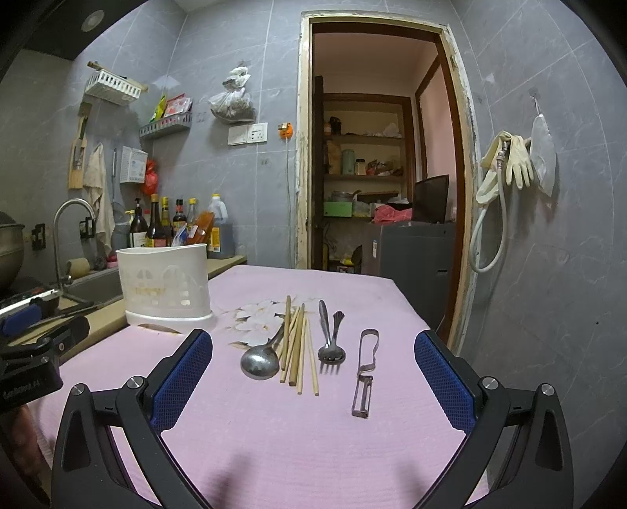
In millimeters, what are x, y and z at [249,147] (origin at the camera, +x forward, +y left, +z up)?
(879, 248, 465)

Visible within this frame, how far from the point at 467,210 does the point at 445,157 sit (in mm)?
707

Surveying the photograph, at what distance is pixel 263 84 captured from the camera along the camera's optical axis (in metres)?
0.82

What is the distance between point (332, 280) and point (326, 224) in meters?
1.58

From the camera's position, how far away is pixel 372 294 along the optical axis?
20.14 inches

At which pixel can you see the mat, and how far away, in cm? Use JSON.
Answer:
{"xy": [314, 431], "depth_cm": 16.3}

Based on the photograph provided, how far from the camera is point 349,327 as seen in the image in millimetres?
362

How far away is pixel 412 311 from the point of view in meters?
0.42

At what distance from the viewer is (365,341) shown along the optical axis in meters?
0.32

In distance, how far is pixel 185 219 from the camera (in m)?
0.94

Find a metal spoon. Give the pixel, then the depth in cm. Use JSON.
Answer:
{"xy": [261, 358], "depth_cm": 25.3}

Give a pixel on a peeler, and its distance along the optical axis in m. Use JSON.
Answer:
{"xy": [365, 376], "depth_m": 0.234}

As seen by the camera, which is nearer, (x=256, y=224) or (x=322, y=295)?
(x=322, y=295)

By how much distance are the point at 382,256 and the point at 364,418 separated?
44.63 inches

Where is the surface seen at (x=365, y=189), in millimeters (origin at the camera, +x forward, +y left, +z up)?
(2096, -500, 659)

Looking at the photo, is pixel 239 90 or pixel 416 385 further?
pixel 239 90

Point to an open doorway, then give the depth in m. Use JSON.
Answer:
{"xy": [376, 156], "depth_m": 2.064}

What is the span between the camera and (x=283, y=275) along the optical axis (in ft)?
2.08

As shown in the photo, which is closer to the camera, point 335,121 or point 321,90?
point 321,90

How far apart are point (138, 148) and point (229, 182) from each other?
0.53 m

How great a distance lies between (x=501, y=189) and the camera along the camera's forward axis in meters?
0.64
